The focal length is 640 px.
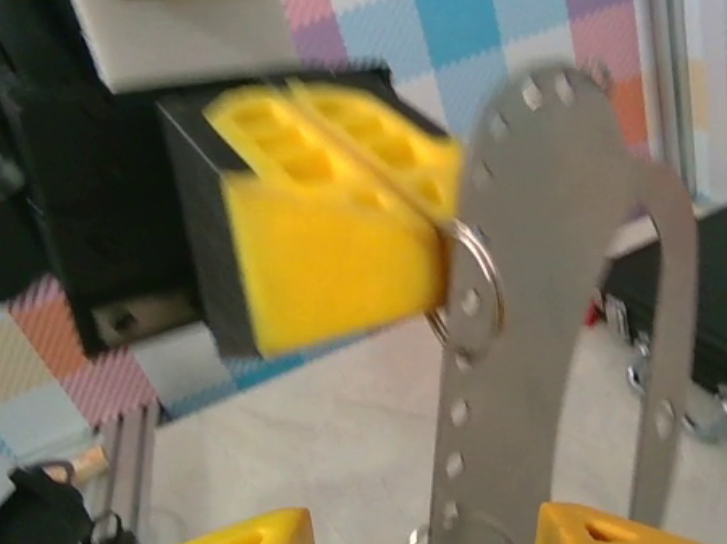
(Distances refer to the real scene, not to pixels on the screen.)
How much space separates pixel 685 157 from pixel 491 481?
81.6 centimetres

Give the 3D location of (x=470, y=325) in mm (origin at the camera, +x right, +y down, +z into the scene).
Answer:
(19, 9, 107)

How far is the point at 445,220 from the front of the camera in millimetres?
107

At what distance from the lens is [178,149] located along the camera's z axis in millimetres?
134

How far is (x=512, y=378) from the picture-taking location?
116 millimetres

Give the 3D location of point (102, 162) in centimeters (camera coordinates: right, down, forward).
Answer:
(-5.8, -2.5, 14.8)

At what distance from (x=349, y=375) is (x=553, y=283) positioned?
587 millimetres

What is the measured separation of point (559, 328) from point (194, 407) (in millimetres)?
732

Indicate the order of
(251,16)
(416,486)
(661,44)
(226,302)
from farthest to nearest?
(661,44), (416,486), (251,16), (226,302)

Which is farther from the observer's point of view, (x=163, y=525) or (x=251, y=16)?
(x=163, y=525)

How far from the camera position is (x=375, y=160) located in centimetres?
12.4

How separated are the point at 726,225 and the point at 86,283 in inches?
23.58

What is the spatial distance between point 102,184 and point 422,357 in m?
0.550

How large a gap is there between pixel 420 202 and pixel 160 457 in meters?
0.637

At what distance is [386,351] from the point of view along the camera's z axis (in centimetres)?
71.0

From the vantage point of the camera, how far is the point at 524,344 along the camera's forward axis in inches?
4.54

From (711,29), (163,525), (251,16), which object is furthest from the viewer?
(711,29)

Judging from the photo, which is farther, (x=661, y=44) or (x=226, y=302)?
(x=661, y=44)

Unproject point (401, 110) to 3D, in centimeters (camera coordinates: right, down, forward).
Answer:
(0.9, -3.6, 14.4)

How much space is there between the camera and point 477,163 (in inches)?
4.23

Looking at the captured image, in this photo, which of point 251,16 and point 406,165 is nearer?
point 406,165

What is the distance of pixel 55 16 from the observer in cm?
19.3

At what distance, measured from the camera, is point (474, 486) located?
119 millimetres
